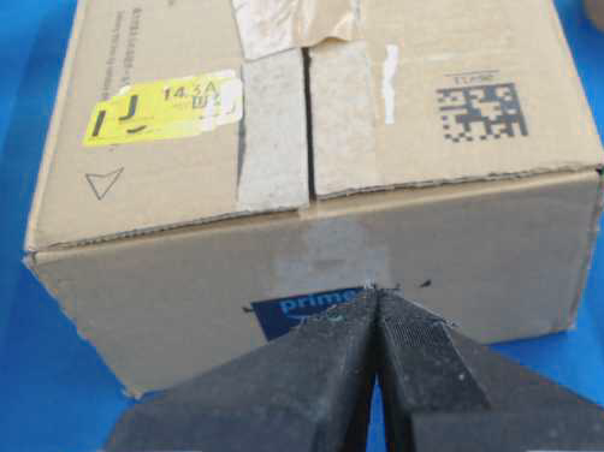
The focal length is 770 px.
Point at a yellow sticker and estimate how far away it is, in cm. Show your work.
Pixel: (185, 107)
Opposite edges: (90, 121), (242, 98)
Size in the image = √((242 - 90)² + (121 - 98)²) = 154 px
Actual size ≈ 5.9 cm
Depth = focal length · actual size / size in the image = 770 · 5.9 / 154 = 29.5 cm
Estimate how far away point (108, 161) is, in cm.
27.8
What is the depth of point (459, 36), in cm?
30.9
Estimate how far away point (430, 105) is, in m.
0.286
